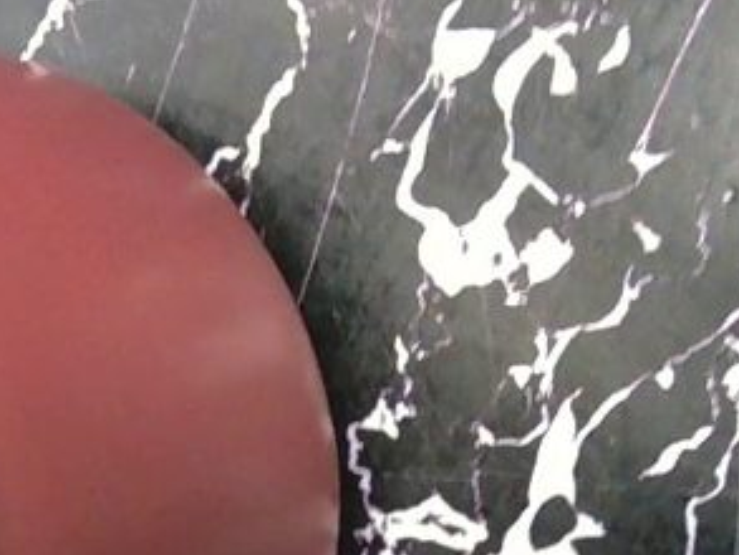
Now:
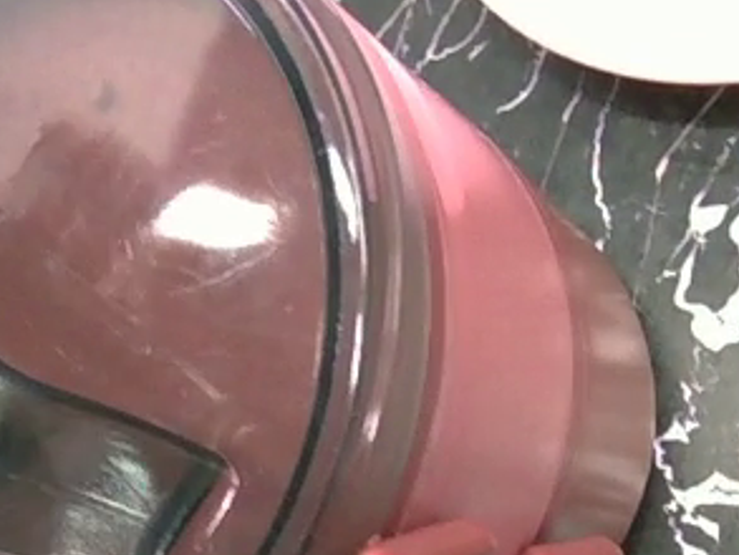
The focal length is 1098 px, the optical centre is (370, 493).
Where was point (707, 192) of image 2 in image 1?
[464, 3]
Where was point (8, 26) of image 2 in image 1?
out of view
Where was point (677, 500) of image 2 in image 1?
[374, 526]
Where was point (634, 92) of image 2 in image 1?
out of view
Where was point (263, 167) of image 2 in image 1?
out of view
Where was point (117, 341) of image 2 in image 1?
out of view
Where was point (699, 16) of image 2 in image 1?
out of view
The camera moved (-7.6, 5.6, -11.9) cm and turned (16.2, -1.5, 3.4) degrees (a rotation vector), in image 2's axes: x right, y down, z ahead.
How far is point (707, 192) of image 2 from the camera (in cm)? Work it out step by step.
Match in image 1: (464, 3)
Lens distortion: small
Corrected for the turn = (464, 3) rotated by (-16.2, 1.5, -3.4) degrees = (466, 336)
Disparity in x = 466 - 707 = -241 px
Pixels from centre = 466 - 370 = 96 px
Depth = (focal length · move right - pixels from centre · move ahead) / disparity = (1098 · (-7.6) - 96 · (-11.9)) / (-241) = (-8344.8 - (-1142.4)) / (-241) = -7202.4 / (-241) = 29.9 cm
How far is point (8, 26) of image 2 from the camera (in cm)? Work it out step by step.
Match in image 1: out of view, so can't triangulate
Depth ≈ 17.2 cm
